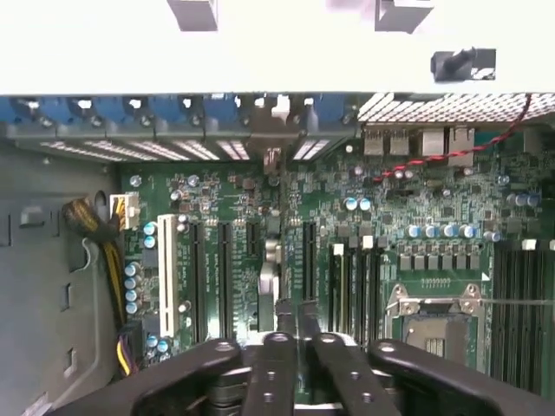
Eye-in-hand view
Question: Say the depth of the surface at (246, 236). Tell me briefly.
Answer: The surface at (246, 236) sits about 9.7 inches away.

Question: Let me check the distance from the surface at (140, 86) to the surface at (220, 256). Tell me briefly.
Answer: I'd say 6.6 inches.

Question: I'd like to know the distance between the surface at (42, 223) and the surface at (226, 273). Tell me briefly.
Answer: Somewhere around 4.8 inches.

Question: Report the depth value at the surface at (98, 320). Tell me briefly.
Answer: About 8.9 inches from the camera.

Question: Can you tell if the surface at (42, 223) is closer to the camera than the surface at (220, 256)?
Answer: yep

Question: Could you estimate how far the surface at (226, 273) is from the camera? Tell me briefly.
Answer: The depth is 9.9 inches.

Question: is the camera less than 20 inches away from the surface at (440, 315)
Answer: yep

